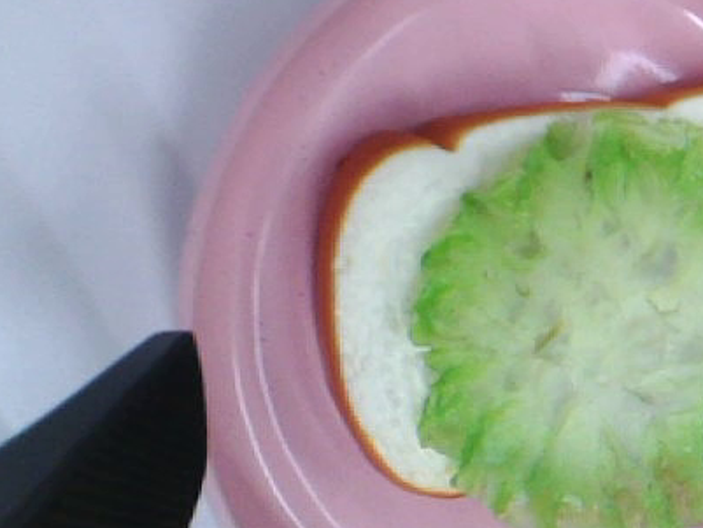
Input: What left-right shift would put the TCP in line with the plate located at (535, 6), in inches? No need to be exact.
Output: Right: 1 inch.
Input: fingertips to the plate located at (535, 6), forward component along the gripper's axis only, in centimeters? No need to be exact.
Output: ~14 centimeters.
